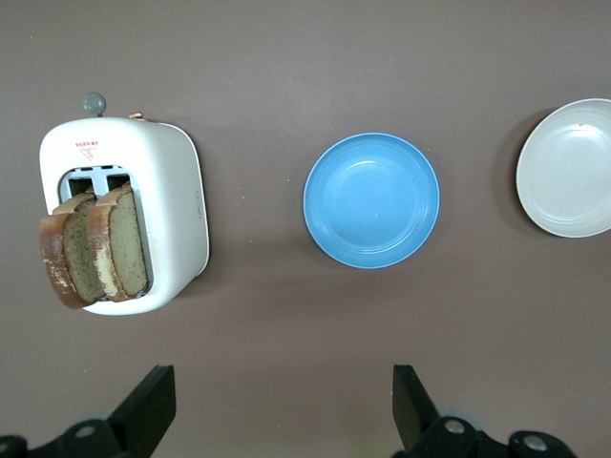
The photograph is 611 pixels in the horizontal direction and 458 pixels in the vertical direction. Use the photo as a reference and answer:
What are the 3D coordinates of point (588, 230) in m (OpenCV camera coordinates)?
(0.423, -0.004, 0.554)

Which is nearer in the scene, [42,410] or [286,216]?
[286,216]

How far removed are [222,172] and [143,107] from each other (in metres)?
0.145

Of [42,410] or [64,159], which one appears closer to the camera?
[64,159]

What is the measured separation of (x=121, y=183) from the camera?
42.3 centimetres

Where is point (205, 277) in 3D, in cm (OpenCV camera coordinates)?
(-16.3, 7.0, 58.7)

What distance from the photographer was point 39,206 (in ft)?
1.845

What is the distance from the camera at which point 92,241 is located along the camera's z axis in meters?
0.337

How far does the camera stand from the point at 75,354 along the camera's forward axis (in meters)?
0.614

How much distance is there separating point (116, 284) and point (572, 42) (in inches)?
25.92

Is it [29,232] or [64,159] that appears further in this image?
[29,232]

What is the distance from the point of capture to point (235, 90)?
1.730 ft

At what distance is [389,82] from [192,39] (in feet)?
0.932

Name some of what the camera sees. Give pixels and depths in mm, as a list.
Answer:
- blue plate [371,198]: 557 mm
- toaster [177,191]: 445 mm
- slices [94,246]: 337 mm

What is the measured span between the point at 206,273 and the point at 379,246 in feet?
0.900

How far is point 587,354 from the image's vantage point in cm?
61.7

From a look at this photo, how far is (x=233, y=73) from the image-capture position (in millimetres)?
523

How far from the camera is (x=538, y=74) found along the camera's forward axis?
0.524 m
